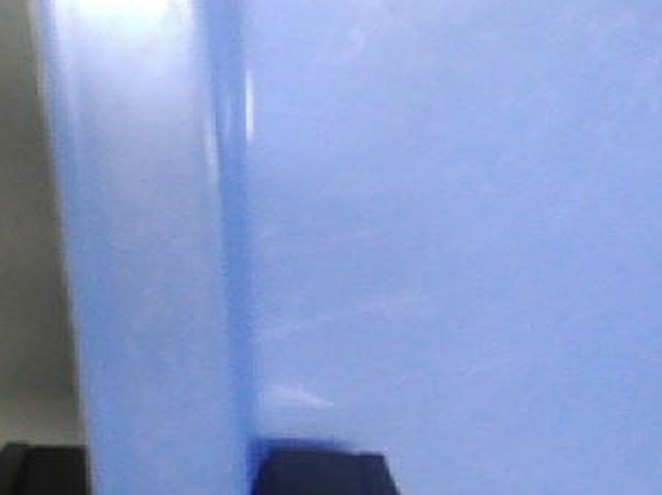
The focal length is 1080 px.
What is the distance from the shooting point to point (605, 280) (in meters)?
0.15

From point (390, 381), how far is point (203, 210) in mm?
63

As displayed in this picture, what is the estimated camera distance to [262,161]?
0.436 feet

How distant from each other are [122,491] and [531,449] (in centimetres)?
7.5

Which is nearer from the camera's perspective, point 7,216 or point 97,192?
point 97,192

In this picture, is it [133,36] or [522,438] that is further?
[522,438]

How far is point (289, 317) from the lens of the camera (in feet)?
0.46

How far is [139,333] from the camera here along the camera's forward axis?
8.9 centimetres

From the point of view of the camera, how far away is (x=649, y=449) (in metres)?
0.15

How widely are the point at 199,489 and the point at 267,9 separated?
0.195ft

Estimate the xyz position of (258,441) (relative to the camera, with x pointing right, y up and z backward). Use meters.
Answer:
(-0.009, -0.024, -0.135)

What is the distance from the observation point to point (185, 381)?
90 mm

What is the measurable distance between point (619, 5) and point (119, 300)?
0.247 feet

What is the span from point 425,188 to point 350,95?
15 millimetres

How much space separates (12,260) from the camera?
1036 millimetres

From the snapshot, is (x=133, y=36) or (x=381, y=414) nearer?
(x=133, y=36)

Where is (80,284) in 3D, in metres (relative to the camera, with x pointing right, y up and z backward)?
(-0.020, -0.003, -0.087)

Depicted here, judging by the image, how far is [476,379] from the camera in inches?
5.75

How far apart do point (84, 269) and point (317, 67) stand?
0.05 m

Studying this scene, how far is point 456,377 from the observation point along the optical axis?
145 mm

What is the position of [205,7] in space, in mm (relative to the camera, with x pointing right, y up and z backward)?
(-9, 18, -82)

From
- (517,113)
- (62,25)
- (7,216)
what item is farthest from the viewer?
(7,216)

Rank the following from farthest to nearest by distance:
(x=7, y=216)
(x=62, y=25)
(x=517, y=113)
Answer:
(x=7, y=216) > (x=517, y=113) > (x=62, y=25)
